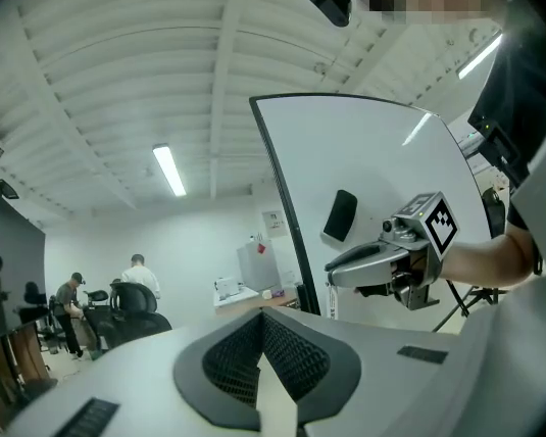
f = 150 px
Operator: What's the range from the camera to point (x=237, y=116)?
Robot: Around 179.2 cm
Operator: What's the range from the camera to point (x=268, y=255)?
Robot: Around 285.9 cm
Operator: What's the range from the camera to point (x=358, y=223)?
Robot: Around 35.4 cm
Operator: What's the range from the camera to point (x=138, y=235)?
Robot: Around 248.0 cm
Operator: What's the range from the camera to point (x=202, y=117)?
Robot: Around 162.6 cm
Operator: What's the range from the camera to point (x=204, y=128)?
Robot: Around 178.7 cm
